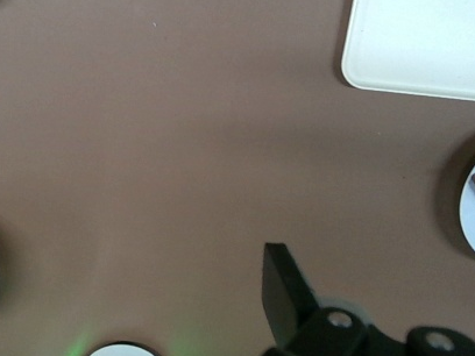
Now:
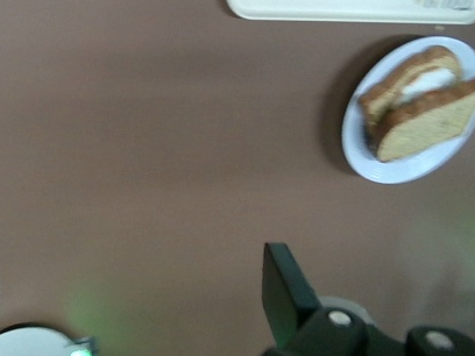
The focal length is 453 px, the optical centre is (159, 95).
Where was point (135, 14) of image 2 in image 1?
[260, 76]
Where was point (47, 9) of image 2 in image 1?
[189, 66]
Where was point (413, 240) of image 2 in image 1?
out of view
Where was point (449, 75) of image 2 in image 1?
out of view
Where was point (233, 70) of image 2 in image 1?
[344, 134]
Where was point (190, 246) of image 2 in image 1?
hidden
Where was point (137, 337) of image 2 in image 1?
out of view
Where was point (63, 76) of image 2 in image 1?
[195, 121]
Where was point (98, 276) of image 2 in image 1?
[201, 310]
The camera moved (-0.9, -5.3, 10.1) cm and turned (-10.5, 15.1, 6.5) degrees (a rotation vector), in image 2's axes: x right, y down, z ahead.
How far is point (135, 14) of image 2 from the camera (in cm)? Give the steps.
Match in image 1: (260, 76)
Lens distortion: small
With the camera's turn undone = (260, 76) rotated by (10.5, -15.1, -6.5) degrees = (132, -12)
Shift in y = -12 - 14 = -26 px
Pixels from centre = -12 - 95 = -107 px
Depth = (focal length × move down - pixels from centre × move ahead) / shift = (453 × (-5.3) - (-107) × 10.1) / (-26) = (-2400.9 - (-1080.7)) / (-26) = -1320.2 / (-26) = 50.8 cm
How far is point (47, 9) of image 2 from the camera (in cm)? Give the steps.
Match in image 1: (189, 66)
Lens distortion: small
With the camera's turn undone = (189, 66) rotated by (10.5, -15.1, -6.5) degrees = (59, -17)
Shift in y = -17 - 9 = -26 px
Pixels from centre = -17 - 95 = -112 px
Depth = (focal length × move down - pixels from centre × move ahead) / shift = (453 × (-5.3) - (-112) × 10.1) / (-26) = (-2400.9 - (-1131.2)) / (-26) = -1269.7 / (-26) = 48.8 cm
